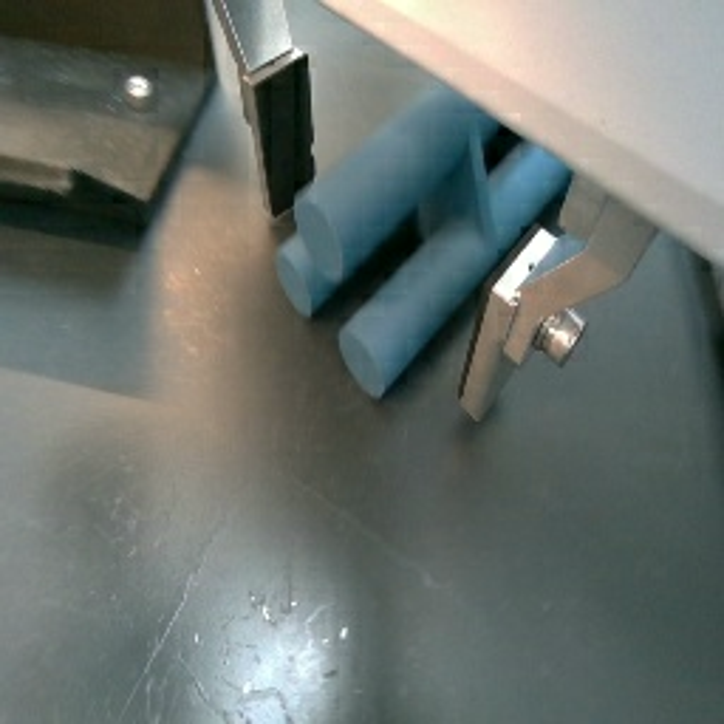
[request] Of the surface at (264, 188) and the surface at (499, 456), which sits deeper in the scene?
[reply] the surface at (264, 188)
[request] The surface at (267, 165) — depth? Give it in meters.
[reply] approx. 0.160 m
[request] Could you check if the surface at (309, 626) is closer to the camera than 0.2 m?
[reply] yes
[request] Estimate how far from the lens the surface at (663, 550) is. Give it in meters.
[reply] approx. 0.119 m
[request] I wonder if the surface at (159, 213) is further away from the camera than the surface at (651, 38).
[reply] yes
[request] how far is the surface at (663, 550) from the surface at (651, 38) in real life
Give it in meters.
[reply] approx. 0.105 m
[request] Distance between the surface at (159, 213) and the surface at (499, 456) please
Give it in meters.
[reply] approx. 0.140 m
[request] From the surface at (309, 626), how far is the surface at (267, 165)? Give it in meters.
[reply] approx. 0.116 m
